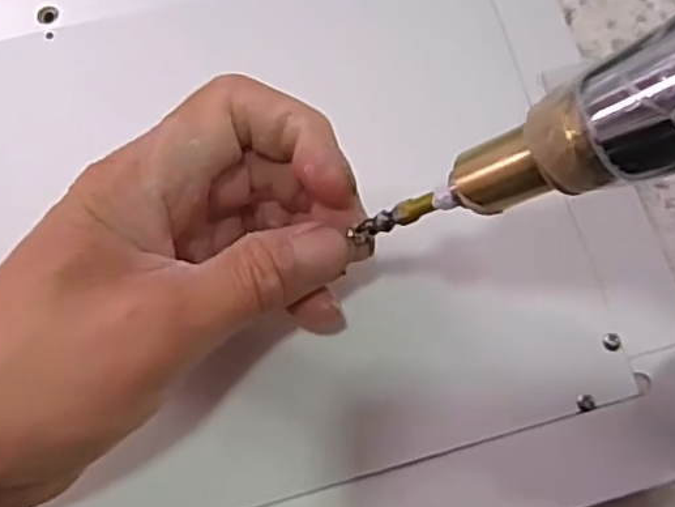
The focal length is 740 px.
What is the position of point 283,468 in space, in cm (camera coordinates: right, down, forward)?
(-1.7, 7.0, 26.2)

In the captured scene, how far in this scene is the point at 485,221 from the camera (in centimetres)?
27.7

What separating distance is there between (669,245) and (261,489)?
177 mm

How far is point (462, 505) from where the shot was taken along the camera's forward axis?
0.263 m

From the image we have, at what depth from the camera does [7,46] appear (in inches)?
12.17

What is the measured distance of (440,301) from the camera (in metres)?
0.271

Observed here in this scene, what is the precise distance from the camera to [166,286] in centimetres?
20.1

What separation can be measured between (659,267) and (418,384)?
0.328ft

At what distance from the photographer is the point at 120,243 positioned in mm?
206

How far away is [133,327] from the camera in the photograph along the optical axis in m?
0.192

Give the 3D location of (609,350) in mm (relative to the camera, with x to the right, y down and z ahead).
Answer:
(98, 33, 265)

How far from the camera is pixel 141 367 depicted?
193 mm

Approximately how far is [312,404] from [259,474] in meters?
0.028

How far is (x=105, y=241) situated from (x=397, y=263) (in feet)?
0.360

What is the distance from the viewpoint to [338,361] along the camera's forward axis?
266 millimetres

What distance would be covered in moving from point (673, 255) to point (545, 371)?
0.073m

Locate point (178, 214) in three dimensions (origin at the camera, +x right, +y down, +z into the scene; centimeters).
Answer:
(-4.6, -1.3, 22.0)
